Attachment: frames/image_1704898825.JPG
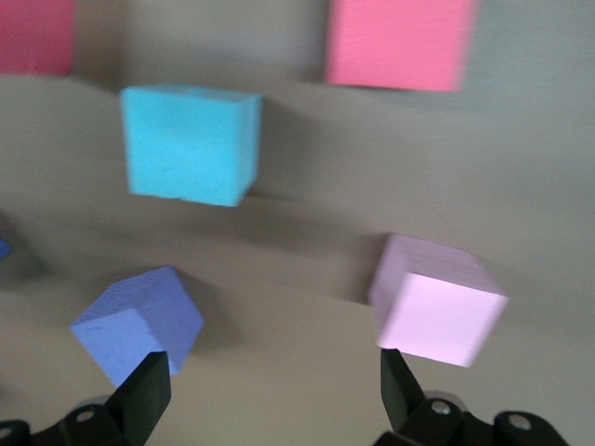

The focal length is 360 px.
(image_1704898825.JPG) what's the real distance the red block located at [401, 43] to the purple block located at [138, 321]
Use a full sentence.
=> Taking depth into account, the red block located at [401, 43] and the purple block located at [138, 321] are 24.2cm apart.
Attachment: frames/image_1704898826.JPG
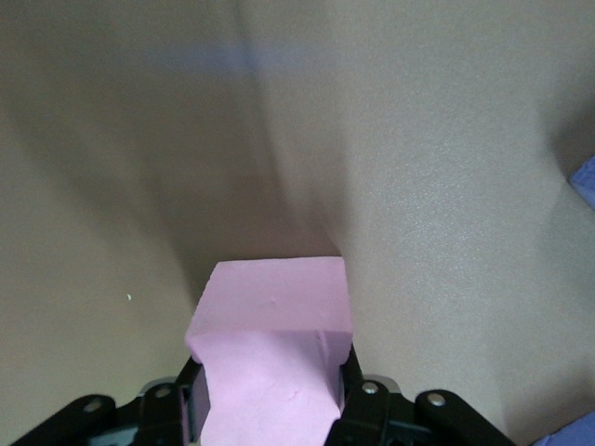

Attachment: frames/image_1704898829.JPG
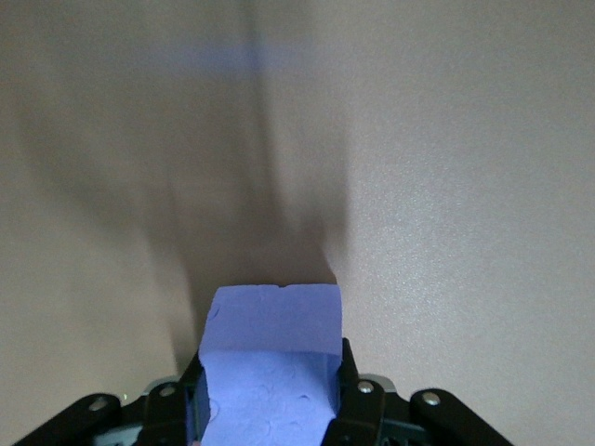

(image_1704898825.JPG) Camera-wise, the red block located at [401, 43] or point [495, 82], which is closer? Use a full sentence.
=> Between point [495, 82] and the red block located at [401, 43], the nearer to the camera turns out to be the red block located at [401, 43].
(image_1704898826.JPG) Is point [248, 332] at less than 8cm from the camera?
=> no
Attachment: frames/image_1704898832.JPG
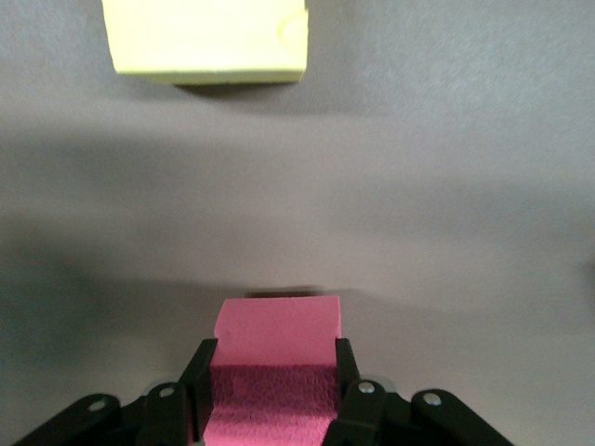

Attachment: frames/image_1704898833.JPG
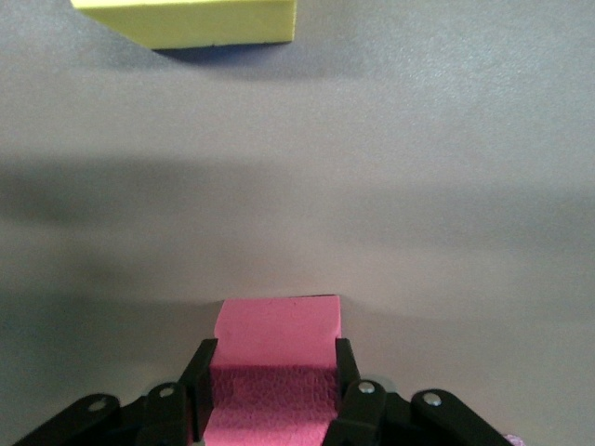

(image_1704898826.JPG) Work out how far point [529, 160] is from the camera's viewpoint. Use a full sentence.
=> From where the picture was taken, point [529, 160] is about 15.8cm away.
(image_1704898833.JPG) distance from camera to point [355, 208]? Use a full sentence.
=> From where the picture was taken, point [355, 208] is about 17.9cm away.
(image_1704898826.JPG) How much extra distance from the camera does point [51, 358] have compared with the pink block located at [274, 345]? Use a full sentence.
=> The range offset of point [51, 358] beyond the pink block located at [274, 345] is 9.1cm.
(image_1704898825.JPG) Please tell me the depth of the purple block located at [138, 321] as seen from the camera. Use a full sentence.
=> From where the picture was taken, the purple block located at [138, 321] is about 25.5cm away.
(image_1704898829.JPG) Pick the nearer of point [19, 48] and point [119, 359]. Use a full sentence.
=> Point [19, 48] and point [119, 359] differ in depth, and the closer of them is point [19, 48].
